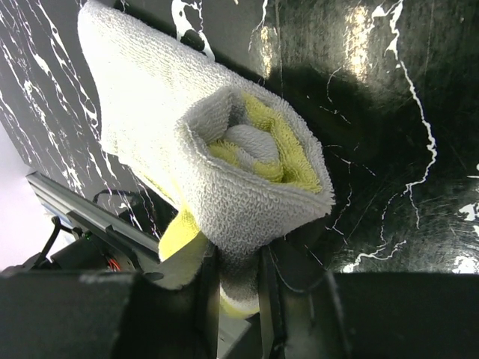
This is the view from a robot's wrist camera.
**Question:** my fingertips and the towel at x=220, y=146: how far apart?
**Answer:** Something like 0.046 metres.

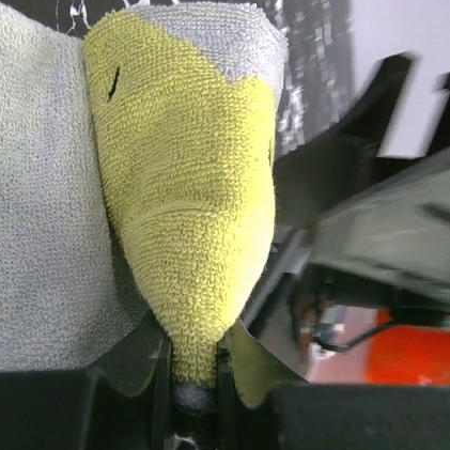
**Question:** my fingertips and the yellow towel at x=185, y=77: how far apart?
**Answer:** Something like 0.077 metres.

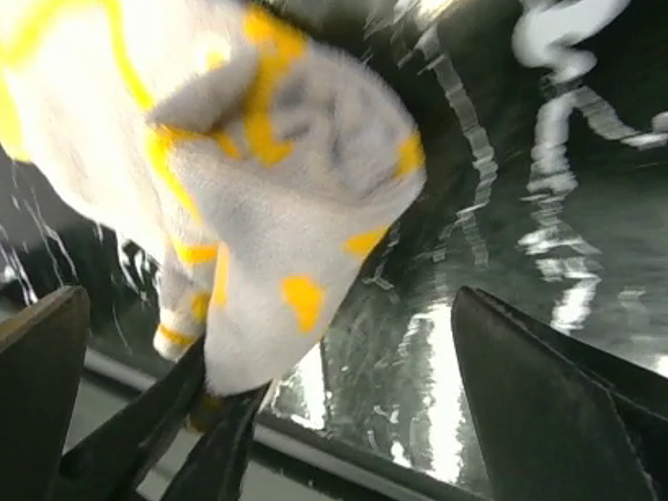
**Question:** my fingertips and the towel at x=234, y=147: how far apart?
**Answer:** Something like 0.045 metres.

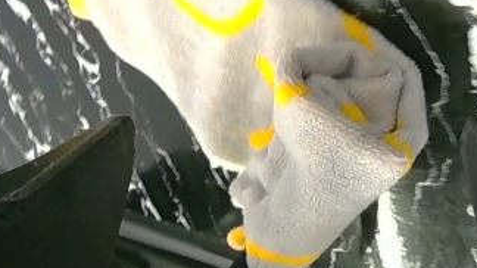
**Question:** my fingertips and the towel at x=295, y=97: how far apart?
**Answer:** Something like 0.057 metres.

